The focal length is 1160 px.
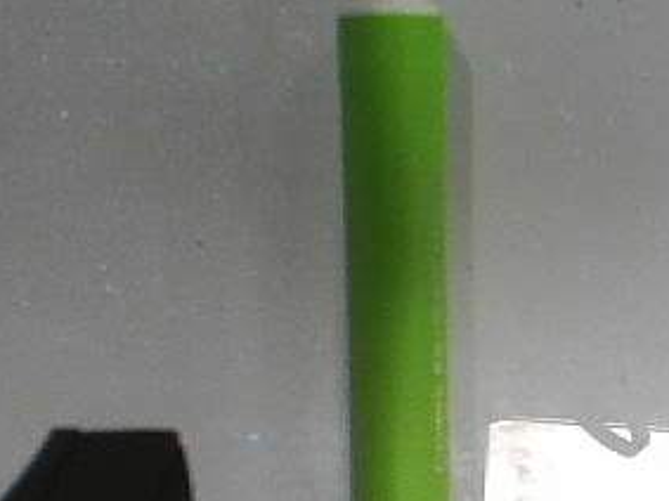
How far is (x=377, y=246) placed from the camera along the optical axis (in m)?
0.169

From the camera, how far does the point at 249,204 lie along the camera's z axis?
0.183 m

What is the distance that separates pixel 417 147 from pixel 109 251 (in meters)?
0.053

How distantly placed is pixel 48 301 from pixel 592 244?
0.085 metres

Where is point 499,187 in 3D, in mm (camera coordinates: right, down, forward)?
(26, -10, 180)

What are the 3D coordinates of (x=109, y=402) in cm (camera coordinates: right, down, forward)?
(-3.5, 2.4, 18.9)

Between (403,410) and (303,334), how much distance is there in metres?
0.023

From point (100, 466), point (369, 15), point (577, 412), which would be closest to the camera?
point (100, 466)

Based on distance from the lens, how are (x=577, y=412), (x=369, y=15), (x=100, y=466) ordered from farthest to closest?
(x=577, y=412), (x=369, y=15), (x=100, y=466)

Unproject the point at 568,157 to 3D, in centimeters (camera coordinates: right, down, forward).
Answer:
(3.6, -1.5, 17.8)

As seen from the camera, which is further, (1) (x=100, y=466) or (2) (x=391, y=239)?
(2) (x=391, y=239)

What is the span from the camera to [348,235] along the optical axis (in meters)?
0.172

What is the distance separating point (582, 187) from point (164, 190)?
65mm

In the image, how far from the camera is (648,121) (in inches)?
6.95

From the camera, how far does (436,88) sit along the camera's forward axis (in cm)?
16.5

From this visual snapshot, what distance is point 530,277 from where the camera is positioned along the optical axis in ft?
0.596

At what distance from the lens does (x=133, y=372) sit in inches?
7.41

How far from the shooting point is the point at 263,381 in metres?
0.187

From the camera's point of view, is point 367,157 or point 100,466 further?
point 367,157

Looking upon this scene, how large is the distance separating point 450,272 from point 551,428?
0.030 meters

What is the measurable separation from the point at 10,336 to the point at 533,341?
81 mm

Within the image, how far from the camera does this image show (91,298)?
187 millimetres

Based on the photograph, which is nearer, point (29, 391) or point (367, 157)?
point (367, 157)
